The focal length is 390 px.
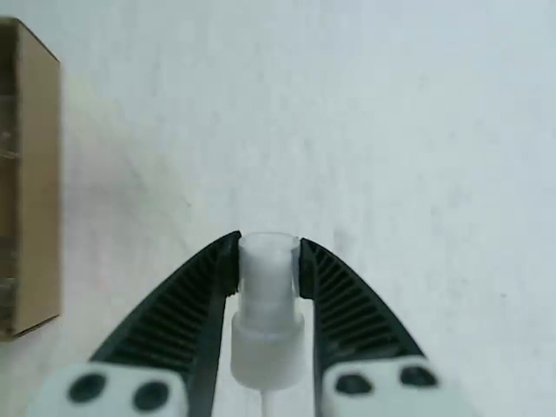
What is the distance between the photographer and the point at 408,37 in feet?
0.96

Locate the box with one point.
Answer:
(35, 174)

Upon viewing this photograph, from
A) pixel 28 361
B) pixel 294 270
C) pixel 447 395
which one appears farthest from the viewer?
pixel 28 361

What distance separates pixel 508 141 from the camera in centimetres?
28.4

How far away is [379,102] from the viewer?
0.919ft

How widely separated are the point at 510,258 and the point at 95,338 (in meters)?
0.27

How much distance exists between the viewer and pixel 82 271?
0.24m

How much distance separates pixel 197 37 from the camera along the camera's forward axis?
0.896 ft

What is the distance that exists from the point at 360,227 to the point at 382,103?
9.1 centimetres

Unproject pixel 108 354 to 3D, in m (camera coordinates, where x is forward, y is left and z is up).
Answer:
(0.084, 0.037, -0.031)

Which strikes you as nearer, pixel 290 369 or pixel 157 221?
pixel 290 369

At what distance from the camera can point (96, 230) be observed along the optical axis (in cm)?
24.3

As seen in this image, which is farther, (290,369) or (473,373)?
(473,373)

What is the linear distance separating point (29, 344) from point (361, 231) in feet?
0.69

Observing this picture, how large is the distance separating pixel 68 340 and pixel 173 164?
0.398ft

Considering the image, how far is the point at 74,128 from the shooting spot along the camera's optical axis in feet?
0.82

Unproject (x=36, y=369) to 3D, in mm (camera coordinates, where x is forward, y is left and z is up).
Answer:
(226, 144, -93)

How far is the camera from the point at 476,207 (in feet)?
0.90
